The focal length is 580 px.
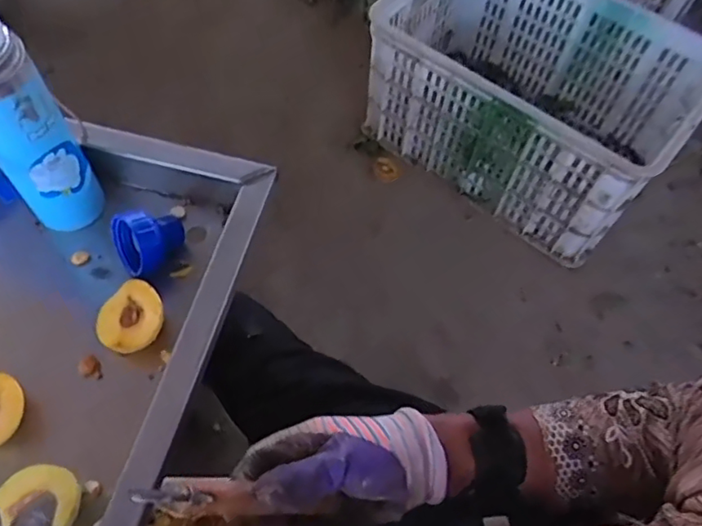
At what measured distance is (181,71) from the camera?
1.47 metres

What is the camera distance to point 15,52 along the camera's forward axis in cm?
44.0

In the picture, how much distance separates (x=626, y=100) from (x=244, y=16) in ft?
3.26

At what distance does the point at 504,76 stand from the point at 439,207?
0.46m

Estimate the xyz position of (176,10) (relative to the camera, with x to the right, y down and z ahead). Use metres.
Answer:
(-0.457, -0.662, 1.527)

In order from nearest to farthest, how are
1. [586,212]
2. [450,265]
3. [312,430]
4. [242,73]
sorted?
[312,430] → [586,212] → [450,265] → [242,73]

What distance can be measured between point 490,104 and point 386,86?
0.23 m

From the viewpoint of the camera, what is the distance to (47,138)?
0.49m

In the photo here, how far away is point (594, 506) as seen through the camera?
0.44 meters

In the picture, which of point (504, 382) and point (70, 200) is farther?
point (504, 382)

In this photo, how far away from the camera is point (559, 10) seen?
1.28 metres

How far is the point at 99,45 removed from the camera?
1.44m

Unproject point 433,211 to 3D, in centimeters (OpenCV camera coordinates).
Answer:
(17.8, -11.1, 126.6)

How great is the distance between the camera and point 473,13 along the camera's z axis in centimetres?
134.5

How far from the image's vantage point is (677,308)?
3.751 ft

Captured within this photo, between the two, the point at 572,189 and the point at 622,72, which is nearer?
the point at 572,189

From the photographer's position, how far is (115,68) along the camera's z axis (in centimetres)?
143.2

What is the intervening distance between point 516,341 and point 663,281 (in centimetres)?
36.0

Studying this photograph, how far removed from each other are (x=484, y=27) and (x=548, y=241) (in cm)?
56.3

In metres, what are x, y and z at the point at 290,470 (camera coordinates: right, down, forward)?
(-0.039, 0.133, 0.374)

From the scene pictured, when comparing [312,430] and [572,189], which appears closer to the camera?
[312,430]

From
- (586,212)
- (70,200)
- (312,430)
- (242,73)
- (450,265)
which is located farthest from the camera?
(242,73)

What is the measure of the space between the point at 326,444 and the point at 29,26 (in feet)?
4.67
